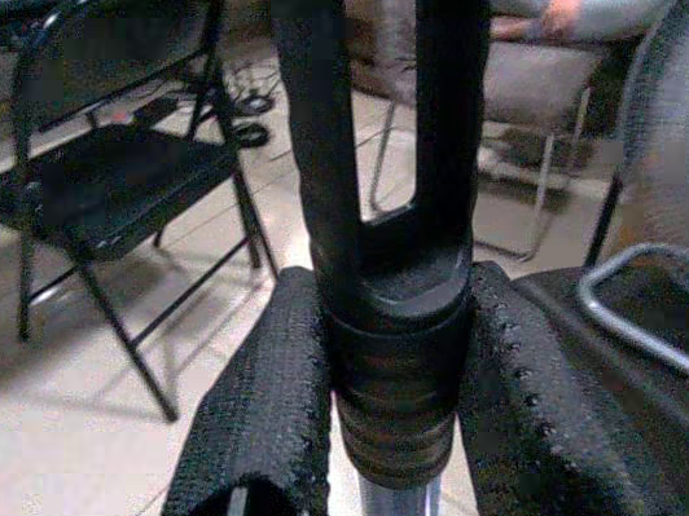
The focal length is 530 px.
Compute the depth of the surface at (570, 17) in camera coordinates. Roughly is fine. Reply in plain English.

The distance between the lens and the surface at (570, 17) is 130 centimeters.

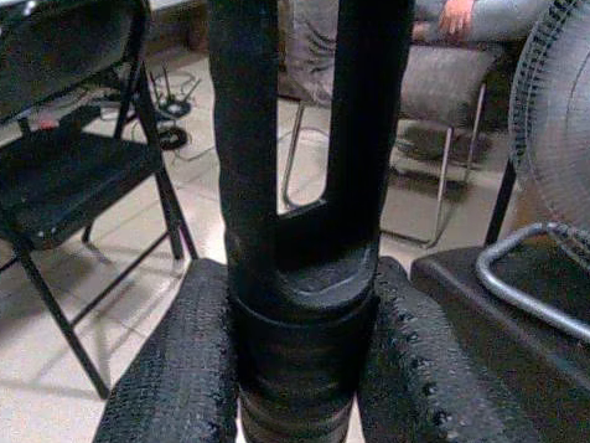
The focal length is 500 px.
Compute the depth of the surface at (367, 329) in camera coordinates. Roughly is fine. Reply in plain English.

The distance between the lens and the surface at (367, 329) is 8 centimeters.

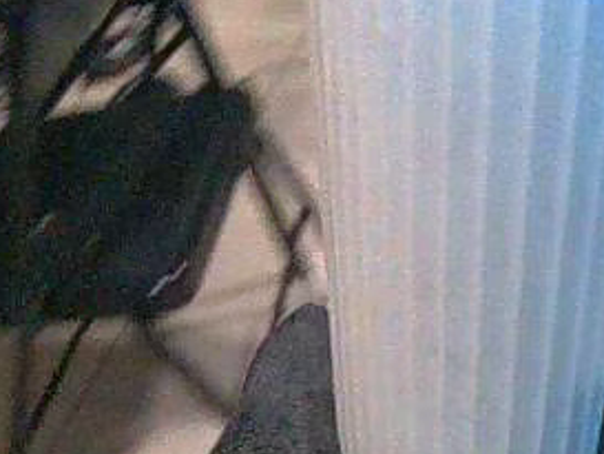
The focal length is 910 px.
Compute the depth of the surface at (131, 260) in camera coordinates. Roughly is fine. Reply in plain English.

The distance between the lens and the surface at (131, 260) is 84 centimeters.

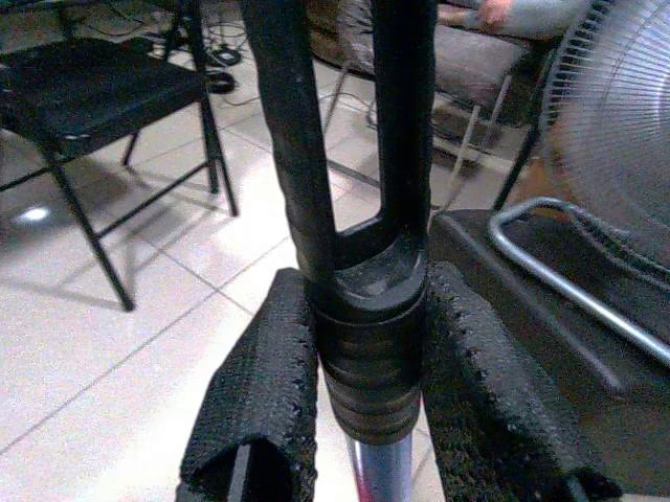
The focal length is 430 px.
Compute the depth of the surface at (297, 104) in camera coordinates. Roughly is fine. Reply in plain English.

The distance between the lens and the surface at (297, 104) is 6 centimeters.

